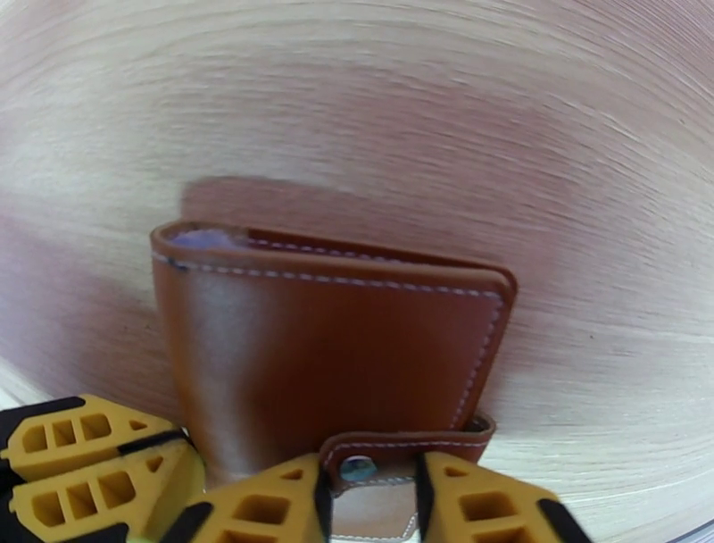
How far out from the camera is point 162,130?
0.067 meters

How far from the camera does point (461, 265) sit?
0.249ft

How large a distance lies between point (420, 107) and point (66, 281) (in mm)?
110

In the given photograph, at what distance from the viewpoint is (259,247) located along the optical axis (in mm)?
71

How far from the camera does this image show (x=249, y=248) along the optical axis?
2.75 inches

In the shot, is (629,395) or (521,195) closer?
(521,195)

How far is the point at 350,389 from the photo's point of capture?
0.250ft

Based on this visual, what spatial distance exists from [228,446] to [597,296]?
9.9cm

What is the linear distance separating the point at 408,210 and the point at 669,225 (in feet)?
0.217

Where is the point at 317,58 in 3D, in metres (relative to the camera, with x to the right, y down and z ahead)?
(-0.010, -0.041, 0.061)

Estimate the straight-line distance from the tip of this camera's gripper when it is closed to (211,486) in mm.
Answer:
57

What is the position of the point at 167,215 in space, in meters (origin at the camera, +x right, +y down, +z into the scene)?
(-0.046, -0.015, 0.076)

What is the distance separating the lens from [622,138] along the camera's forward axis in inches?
2.42

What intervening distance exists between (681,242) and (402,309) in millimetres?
75

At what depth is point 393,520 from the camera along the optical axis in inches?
4.00

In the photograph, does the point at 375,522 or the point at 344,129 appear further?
the point at 375,522

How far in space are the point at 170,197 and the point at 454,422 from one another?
83 mm

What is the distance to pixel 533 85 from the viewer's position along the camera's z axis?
0.060m

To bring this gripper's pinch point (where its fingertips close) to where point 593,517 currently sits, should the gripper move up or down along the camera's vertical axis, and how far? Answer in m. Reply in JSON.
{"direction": "down", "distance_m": 0.062}

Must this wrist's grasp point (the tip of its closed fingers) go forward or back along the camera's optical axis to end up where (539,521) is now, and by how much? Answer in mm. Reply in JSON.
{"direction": "back", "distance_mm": 36}

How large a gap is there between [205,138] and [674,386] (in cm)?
15.2

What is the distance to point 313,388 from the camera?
76 mm

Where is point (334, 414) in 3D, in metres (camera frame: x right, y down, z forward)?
(-0.008, 0.030, 0.079)

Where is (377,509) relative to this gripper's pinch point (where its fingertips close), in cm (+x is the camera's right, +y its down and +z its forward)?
(0.0, 2.0, 0.7)

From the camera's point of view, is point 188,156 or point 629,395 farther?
point 629,395
